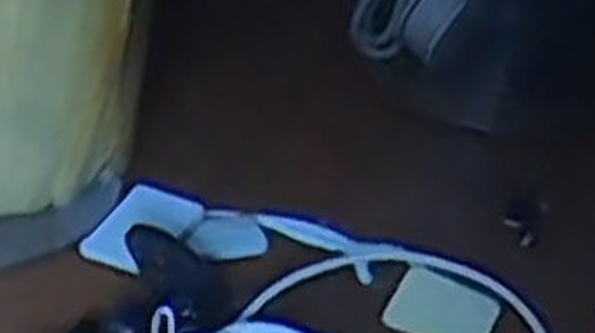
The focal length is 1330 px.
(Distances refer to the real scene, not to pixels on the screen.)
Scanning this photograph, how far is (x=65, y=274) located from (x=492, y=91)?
0.184m

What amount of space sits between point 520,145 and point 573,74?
1.29 inches

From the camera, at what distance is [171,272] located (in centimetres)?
37.4

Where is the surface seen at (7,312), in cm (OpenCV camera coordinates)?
(-8.3, 4.2, 38.4)

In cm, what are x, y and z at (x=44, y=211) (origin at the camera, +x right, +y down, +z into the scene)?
(-8.0, 1.4, 42.0)

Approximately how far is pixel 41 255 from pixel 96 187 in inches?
1.35

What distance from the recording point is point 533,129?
498 millimetres

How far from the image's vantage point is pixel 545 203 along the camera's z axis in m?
0.459

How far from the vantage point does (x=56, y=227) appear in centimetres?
41.7

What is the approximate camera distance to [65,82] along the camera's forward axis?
402 mm

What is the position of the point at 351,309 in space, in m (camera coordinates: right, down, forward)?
(0.016, 0.043, 0.408)

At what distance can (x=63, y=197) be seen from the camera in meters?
0.422

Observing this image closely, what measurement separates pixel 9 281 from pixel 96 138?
2.14 inches

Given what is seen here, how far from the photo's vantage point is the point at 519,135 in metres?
0.498

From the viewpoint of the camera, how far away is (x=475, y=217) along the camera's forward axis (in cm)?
45.4

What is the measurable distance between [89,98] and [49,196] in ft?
0.114

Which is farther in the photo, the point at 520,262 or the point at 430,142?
the point at 430,142

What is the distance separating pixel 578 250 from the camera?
0.441 meters
